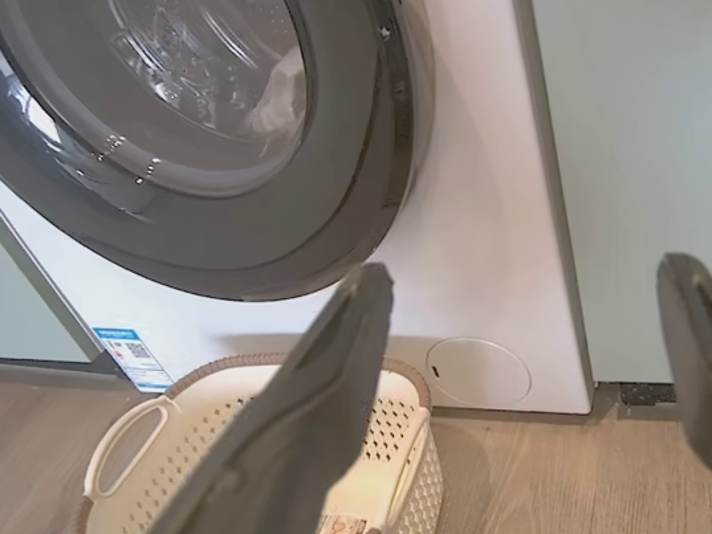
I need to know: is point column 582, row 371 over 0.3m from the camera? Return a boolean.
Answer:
True
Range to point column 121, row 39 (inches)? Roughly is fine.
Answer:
Looks like 23in.
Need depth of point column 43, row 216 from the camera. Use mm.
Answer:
Its depth is about 705mm.
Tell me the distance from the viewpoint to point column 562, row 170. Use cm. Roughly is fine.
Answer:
It's about 47cm away.
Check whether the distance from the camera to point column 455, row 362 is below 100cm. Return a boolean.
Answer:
True
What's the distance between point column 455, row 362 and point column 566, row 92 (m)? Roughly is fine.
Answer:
Roughly 0.33m.
